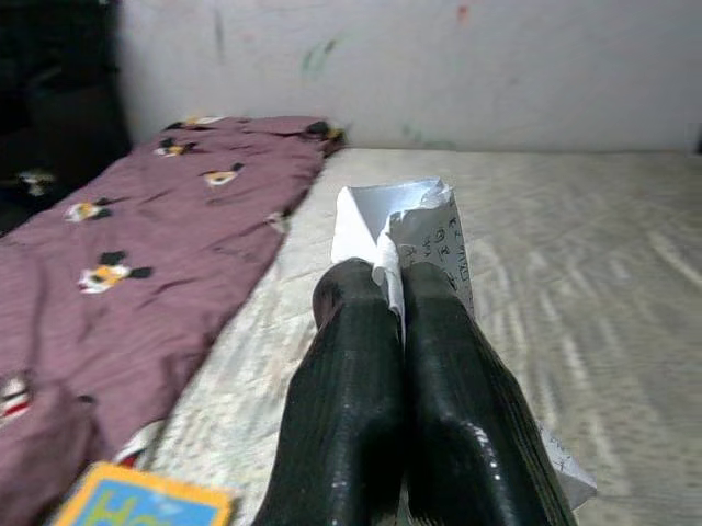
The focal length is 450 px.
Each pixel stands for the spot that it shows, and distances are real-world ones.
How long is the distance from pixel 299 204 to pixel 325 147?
32.7 cm

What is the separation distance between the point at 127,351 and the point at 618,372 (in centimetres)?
67.5

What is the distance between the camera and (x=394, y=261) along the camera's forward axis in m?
0.094

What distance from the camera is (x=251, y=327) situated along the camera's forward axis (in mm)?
704

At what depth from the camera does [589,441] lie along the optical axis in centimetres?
51.3

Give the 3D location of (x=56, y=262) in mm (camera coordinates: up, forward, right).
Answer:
(-6, 863, -564)

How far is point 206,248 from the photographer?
0.867 metres

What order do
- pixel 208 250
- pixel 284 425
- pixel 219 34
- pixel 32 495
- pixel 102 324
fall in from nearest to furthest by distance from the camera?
pixel 284 425 < pixel 32 495 < pixel 102 324 < pixel 208 250 < pixel 219 34

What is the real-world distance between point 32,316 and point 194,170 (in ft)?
1.964

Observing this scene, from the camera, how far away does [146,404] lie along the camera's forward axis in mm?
548

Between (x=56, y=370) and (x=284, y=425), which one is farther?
(x=56, y=370)

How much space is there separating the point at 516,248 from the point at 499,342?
28.1 centimetres

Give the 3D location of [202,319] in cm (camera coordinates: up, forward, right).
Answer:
(-9.2, 68.5, -22.5)

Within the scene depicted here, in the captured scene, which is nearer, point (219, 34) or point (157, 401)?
point (157, 401)

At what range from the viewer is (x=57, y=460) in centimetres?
46.1

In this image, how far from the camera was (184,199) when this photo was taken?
3.498 ft

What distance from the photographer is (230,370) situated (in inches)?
24.65

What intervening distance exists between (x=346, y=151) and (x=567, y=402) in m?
1.017

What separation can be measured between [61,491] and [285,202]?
69.8cm

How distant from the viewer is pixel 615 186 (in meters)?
1.092

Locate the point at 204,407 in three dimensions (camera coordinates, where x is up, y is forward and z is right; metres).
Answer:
(-0.190, 0.576, -0.186)

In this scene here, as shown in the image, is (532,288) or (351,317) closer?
(351,317)

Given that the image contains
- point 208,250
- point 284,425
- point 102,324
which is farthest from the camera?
point 208,250
